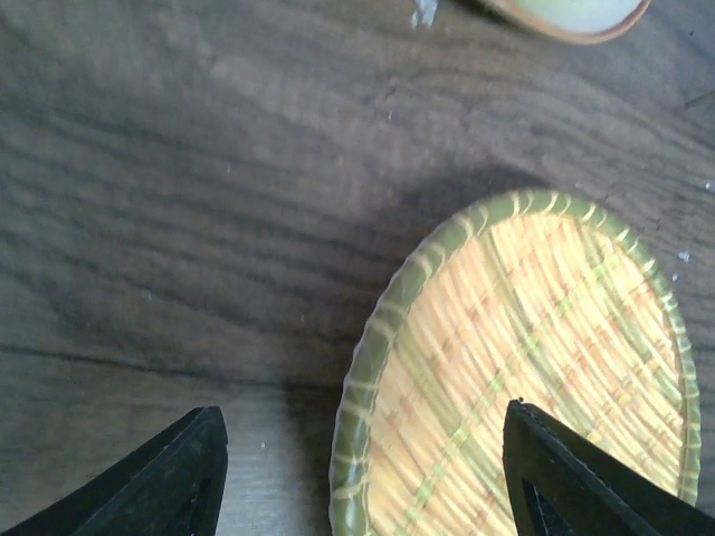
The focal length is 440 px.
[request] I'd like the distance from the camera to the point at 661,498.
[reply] Somewhere near 5.6 cm.
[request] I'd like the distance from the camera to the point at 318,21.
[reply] Somewhere near 14.3 cm.
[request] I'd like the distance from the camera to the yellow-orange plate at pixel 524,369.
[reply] Somewhere near 16.3 cm.
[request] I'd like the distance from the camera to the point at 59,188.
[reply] Somewhere near 10.6 cm.
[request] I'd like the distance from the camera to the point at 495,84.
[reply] Somewhere near 17.9 cm.
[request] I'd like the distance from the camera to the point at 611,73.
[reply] Somewhere near 21.9 cm.
